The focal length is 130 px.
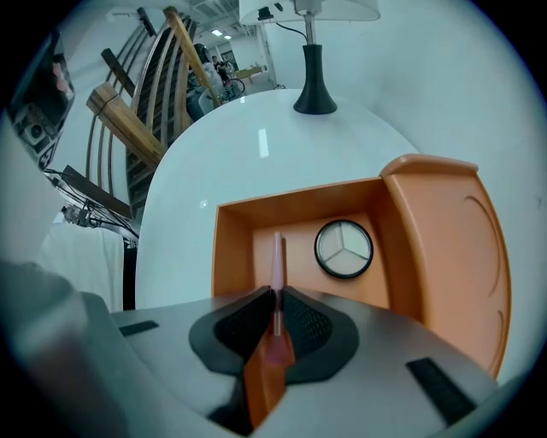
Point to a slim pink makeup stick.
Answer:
(276, 252)

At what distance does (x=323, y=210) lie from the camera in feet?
0.368

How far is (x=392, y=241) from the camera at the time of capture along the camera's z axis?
8.0 cm

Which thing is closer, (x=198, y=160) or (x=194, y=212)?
(x=194, y=212)

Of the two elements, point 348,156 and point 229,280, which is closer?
point 229,280

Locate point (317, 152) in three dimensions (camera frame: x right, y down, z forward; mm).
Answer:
(63, -102, 175)

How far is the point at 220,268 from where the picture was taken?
90 mm

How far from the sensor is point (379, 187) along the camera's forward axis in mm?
80

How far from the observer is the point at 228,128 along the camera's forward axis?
0.260 m

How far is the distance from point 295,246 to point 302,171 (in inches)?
4.03

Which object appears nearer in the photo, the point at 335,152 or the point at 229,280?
the point at 229,280

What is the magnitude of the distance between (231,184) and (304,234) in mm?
129

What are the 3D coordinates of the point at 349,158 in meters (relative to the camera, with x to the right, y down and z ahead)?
(0.106, -0.090, 0.161)

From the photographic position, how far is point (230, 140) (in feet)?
0.766

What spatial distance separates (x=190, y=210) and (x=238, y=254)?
0.129 metres

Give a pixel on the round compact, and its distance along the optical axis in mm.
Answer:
(344,249), 101 mm

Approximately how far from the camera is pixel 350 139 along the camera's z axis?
0.574 ft

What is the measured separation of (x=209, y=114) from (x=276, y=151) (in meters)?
0.382

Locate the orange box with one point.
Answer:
(444,249)

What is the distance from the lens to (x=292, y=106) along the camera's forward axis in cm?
25.1
